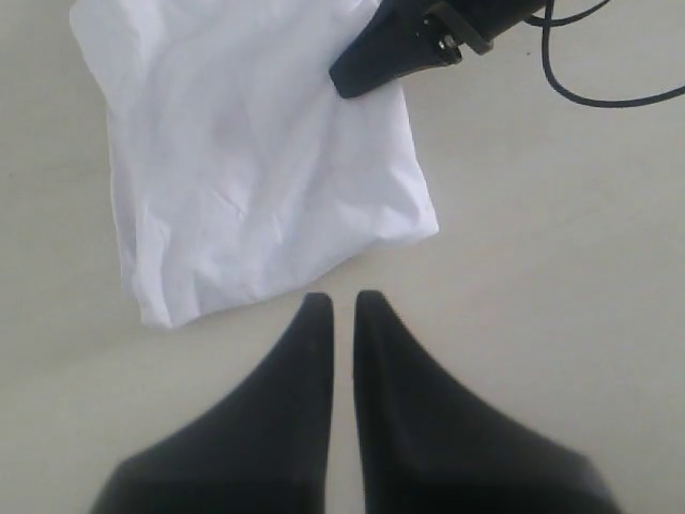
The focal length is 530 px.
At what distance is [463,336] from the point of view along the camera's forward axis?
376mm

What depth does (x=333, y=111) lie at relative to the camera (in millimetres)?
390

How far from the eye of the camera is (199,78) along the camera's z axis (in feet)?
1.31

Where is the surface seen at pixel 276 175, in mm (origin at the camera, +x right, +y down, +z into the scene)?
(-47, -43, 389)

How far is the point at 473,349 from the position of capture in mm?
373

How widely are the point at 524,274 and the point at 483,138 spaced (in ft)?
0.37

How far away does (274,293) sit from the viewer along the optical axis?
37.7 cm

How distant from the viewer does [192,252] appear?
0.38 metres

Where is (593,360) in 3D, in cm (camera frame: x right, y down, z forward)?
(17.5, 8.8, 36.9)

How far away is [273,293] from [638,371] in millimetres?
258

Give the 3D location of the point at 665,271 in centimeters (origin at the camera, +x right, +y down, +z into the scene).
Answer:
(23.4, 2.8, 38.5)

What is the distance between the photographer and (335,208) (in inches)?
14.91

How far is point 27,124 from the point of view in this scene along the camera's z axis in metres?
0.46

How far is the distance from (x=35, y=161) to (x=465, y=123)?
0.36m

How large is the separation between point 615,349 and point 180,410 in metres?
0.30

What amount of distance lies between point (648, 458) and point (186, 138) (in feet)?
1.27

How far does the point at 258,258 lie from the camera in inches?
14.80

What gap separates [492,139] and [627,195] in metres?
0.11
